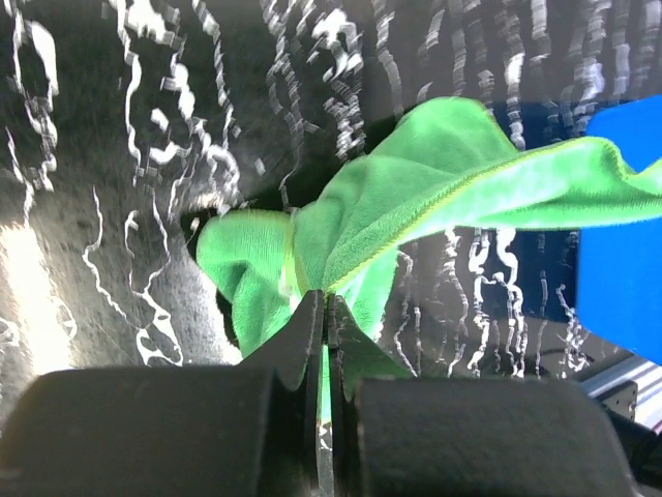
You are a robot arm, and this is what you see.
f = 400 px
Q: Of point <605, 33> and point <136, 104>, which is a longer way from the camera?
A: point <605, 33>
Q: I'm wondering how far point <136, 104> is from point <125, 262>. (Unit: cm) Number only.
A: 9.7
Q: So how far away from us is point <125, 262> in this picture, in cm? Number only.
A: 25.2
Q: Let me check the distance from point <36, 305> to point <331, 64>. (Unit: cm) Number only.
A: 24.9
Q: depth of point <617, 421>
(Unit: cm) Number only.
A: 51.1
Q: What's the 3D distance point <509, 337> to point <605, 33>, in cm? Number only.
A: 34.2
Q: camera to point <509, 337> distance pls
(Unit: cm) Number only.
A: 43.5
